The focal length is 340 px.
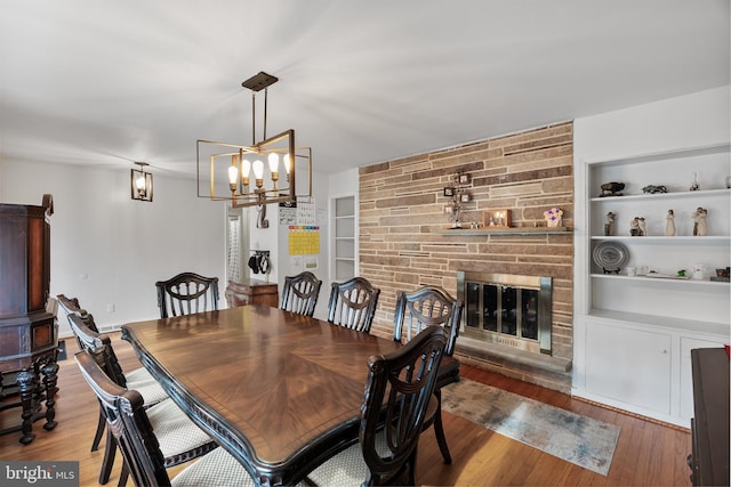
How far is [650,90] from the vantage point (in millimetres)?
2400

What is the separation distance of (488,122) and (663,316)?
7.13 ft

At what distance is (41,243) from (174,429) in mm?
1825

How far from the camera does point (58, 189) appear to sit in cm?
459

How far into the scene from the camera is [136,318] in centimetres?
526

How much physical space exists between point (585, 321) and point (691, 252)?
0.94 metres

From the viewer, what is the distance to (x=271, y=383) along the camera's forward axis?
152 centimetres

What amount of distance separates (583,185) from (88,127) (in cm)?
435

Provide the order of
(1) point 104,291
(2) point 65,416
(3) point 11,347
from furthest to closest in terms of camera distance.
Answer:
1. (1) point 104,291
2. (2) point 65,416
3. (3) point 11,347

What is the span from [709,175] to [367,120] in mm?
2688

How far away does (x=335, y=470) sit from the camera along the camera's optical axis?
1.39 metres

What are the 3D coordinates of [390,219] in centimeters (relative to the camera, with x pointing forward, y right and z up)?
(453, 32, 32)

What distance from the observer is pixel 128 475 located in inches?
71.0

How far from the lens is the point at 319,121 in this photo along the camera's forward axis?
9.74 feet

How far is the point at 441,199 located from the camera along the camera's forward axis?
13.0 ft

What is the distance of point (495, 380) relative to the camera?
335 cm

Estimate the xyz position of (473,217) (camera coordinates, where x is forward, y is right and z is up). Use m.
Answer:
(3.70, 1.16, 0.28)

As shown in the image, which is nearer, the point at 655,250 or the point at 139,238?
the point at 655,250

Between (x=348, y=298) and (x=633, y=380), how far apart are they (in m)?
2.34

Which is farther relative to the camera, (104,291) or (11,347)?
(104,291)

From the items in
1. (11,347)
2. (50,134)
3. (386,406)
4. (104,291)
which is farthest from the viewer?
(104,291)

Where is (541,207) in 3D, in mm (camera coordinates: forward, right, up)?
(3188, 1641, 340)
